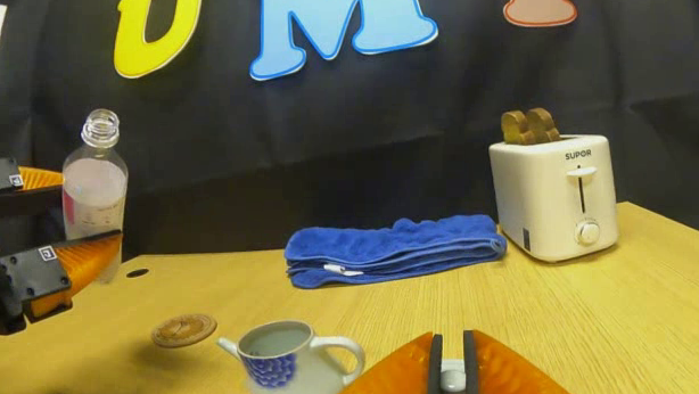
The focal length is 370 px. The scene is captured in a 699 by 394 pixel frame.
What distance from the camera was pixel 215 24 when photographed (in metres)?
0.704

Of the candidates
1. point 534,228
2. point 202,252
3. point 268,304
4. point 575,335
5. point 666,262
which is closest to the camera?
point 575,335

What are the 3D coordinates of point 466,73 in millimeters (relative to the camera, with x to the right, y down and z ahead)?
(207, -261, 611)

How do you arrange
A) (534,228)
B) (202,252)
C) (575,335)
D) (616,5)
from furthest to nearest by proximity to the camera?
1. (202,252)
2. (616,5)
3. (534,228)
4. (575,335)

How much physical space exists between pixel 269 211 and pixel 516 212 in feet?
1.600

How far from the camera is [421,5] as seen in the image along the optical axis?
23.68 inches

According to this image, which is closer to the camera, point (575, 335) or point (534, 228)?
point (575, 335)

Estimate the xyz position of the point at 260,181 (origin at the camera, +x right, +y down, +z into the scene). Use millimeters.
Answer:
(-187, -33, 736)

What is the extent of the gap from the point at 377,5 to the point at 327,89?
0.699 feet

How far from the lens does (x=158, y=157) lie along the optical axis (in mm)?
776

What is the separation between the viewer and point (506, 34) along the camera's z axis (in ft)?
1.927

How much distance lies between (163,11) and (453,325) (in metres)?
0.941

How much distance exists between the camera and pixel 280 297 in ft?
1.588

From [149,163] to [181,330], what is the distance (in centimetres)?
55.3

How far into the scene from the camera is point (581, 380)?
17.6 centimetres

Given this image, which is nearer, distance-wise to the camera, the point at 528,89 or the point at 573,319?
the point at 573,319

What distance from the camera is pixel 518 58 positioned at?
1.942 ft

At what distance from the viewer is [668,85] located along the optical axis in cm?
46.2

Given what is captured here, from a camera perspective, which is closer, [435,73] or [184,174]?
[435,73]

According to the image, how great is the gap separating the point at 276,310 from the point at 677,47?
33.96 inches

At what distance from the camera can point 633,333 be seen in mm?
200

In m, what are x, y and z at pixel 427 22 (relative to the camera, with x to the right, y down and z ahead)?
(0.129, -0.373, 0.599)

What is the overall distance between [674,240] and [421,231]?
395 millimetres
